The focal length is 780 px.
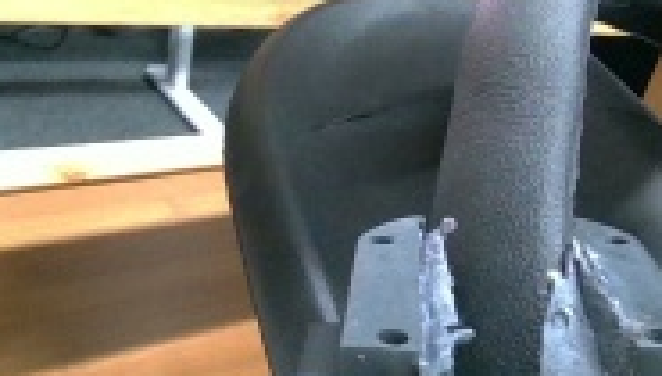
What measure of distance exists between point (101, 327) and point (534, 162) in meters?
0.29

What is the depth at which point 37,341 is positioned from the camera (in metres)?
0.35

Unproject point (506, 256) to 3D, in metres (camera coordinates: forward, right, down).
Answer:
(0.104, 0.024, 0.009)

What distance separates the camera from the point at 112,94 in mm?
2129

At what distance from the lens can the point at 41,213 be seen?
0.44m

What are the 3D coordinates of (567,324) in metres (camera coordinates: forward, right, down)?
(0.091, 0.029, 0.016)

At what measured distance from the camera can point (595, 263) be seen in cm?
9.8

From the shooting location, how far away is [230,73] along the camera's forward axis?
2444mm

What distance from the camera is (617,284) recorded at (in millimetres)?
89

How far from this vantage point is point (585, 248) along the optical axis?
0.10 meters

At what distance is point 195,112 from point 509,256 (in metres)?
2.04

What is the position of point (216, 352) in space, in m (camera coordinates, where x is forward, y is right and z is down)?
(0.366, -0.052, 0.077)

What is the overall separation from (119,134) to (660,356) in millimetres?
1948

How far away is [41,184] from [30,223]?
3.9 cm

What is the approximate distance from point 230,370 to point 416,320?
0.28 m

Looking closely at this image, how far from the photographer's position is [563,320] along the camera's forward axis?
0.09 metres

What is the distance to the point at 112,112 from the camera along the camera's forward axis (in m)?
2.04
